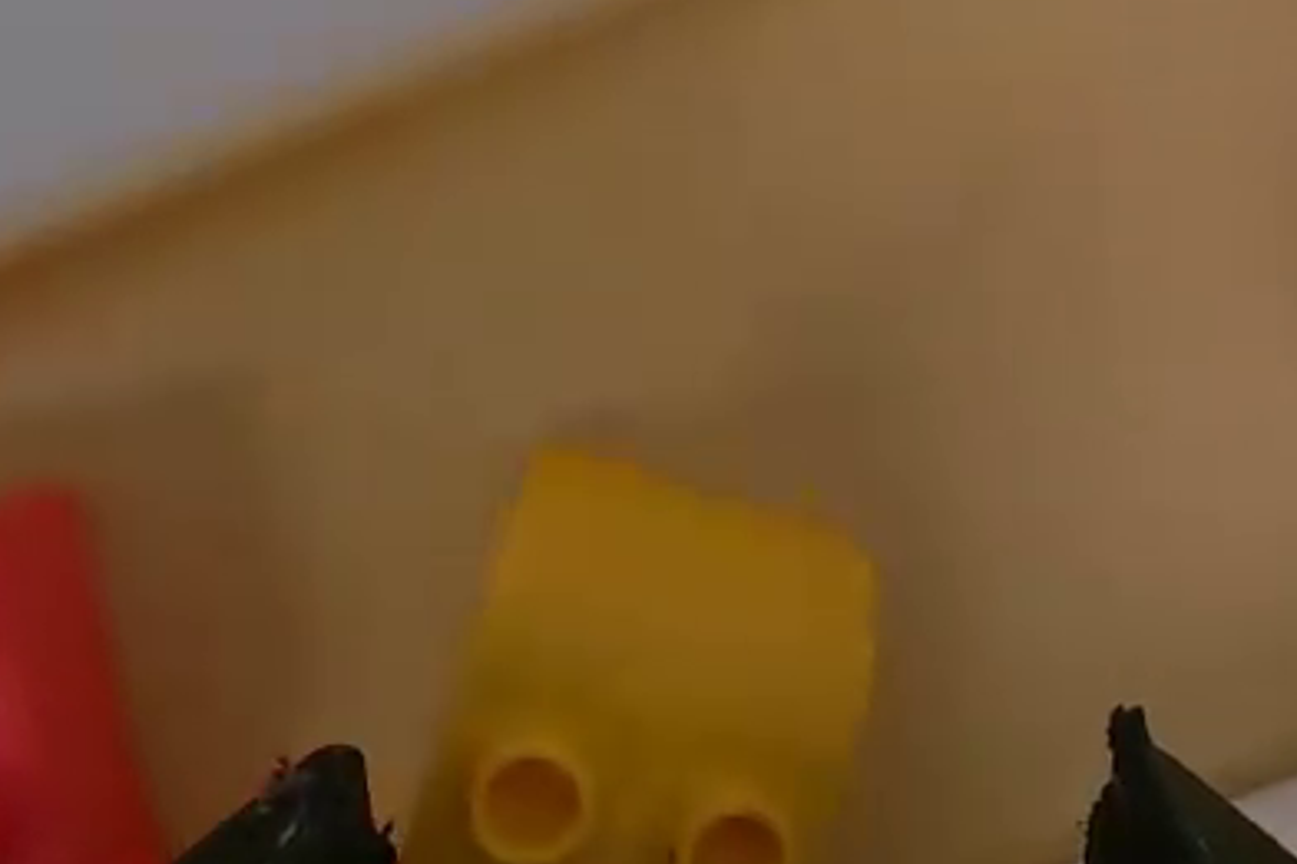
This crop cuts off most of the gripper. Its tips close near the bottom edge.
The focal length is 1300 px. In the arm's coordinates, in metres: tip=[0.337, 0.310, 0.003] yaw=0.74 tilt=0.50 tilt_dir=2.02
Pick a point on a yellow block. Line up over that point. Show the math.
Yellow block: pixel (630, 680)
Where the gripper would land: (725, 815)
Offset right in the picture ~ -0.006 m
Offset up in the picture ~ 0.010 m
Picture right, in the arm's axes = (cos(yaw), sin(yaw)) = (cos(0.74), sin(0.74)) = (0.738, 0.674)
Picture up, in the arm's axes = (-sin(yaw), cos(yaw)) = (-0.674, 0.738)
Move = offset right * picture right + offset up * picture up = -0.006 * (0.738, 0.674) + 0.010 * (-0.674, 0.738) = (-0.011, 0.003) m
Target = tip + move = (0.337, 0.310) + (-0.011, 0.003) = (0.326, 0.313) m
Distance to move = sqrt((-0.011)**2 + 0.003**2) = 0.011 m
Already lined up (within 0.02 m)? 0.011 < 0.02, so yes
